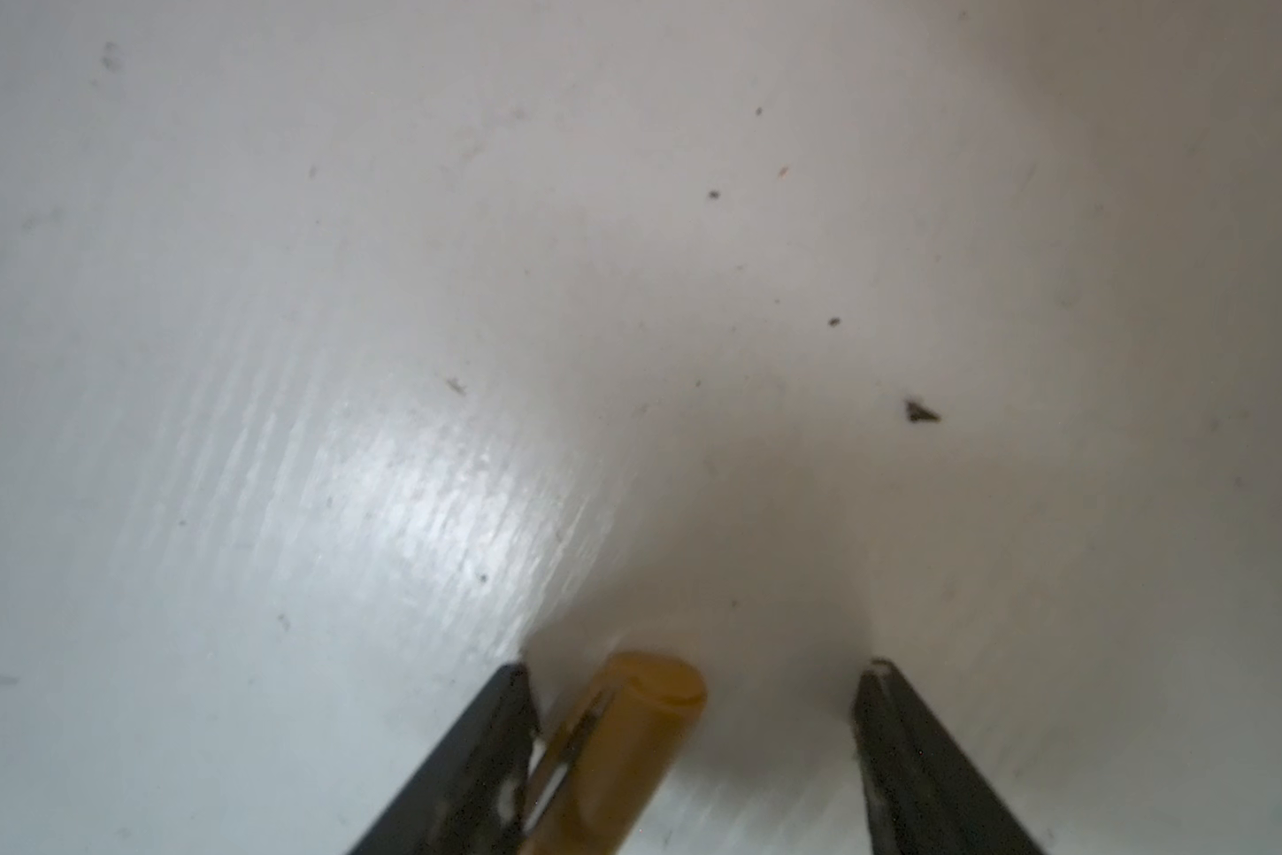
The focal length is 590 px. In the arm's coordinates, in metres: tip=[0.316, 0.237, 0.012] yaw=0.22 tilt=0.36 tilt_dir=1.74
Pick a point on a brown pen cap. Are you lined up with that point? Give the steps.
Brown pen cap: at (612, 765)
Going straight down, the gripper lands at: (690, 702)
Gap right in the image: about -0.011 m
Gap up in the image: about -0.005 m
Image right, in the arm's axes = (cos(yaw), sin(yaw)) = (cos(0.22), sin(0.22)) = (0.976, 0.218)
Image up, in the arm's axes = (-sin(yaw), cos(yaw)) = (-0.218, 0.976)
Move = gap right * image right + gap up * image up = -0.011 * (0.976, 0.218) + (-0.005) * (-0.218, 0.976) = (-0.010, -0.007) m
New position = tip + move = (0.316, 0.237) + (-0.010, -0.007) = (0.306, 0.230) m
Length of the move = sqrt((-0.010)^2 + (-0.007)^2) = 0.012 m
Lined up (within 0.02 m)? 0.012 < 0.02, so yes
